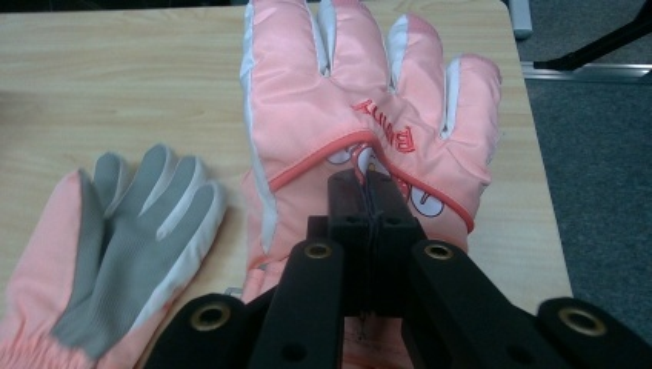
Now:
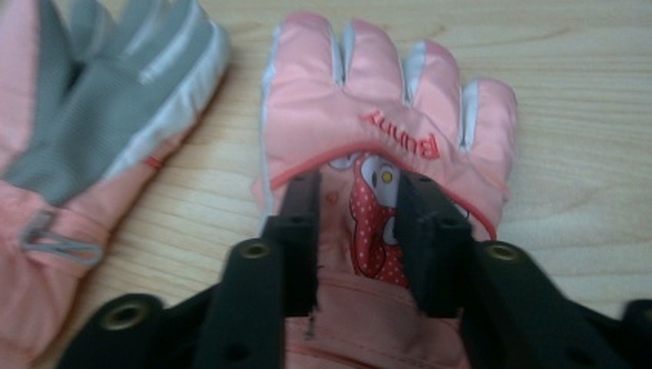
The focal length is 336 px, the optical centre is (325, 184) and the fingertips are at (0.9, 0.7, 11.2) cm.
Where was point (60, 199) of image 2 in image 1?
[99, 352]
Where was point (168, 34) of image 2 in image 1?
[177, 190]
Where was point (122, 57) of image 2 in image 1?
[141, 212]
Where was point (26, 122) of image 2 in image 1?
[70, 284]
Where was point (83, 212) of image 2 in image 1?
[116, 360]
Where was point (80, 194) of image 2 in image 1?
[114, 345]
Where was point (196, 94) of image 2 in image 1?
[201, 245]
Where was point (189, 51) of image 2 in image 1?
[195, 209]
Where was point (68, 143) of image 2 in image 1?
[104, 302]
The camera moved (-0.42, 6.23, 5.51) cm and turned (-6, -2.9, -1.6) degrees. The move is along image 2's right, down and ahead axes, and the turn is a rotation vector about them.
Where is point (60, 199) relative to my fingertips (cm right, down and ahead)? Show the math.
Match in image 1: (99, 352)
Lens distortion: small
Corrected for the turn = (99, 352) rotated by (6, 2.9, 1.6) degrees = (128, 300)
Shift in y = 300 − 199 = 101 px
Pixels from centre = 300 − 184 = 116 px
Depth = (focal length × move down − pixels from centre × move ahead) ÷ shift = (336 × 6.23 − 116 × 5.51) ÷ 101 = (2093.28 − 639.16) ÷ 101 = 1454.12 ÷ 101 = 14.4 cm
Right of the camera ≈ -11.5 cm
Down from the camera ≈ 0.7 cm
Offset = (right, down, depth) − fingertips = (-11.5, 0.7, 14.4) − (0.9, 0.7, 11.2) = (-12.4, 0.0, 3.2) cm
Would closing now pinch that exact spot? no
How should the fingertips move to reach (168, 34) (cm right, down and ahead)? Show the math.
Match in image 1: (177, 190)
Lens distortion: small
Corrected for the turn = (177, 190) rotated by (6, 2.9, 1.6) degrees = (197, 151)
Shift in y = 151 − 34 = 117 px
Pixels from centre = 151 − 184 = -33 px
Depth = (focal length × move down − pixels from centre × move ahead) ÷ shift = (336 × 6.23 − (-33) × 5.51) ÷ 117 = (2093.28 − (-181.83)) ÷ 117 = 2275.11 ÷ 117 = 19.4 cm
Right of the camera = (x − centre x) × depth ÷ focal length = (168 − 325) × 19.4 ÷ 336 = -9.1 cm
Down from the camera = (y − centre y) × depth ÷ focal length = (34 − 184) × 19.4 ÷ 336 = -8.7 cm
Offset = (right, down, depth) − fingertips = (-9.1, -8.7, 19.4) − (0.9, 0.7, 11.2) = (-10.0, -9.4, 8.2) cm
Would closing now pinch that exact spot? no
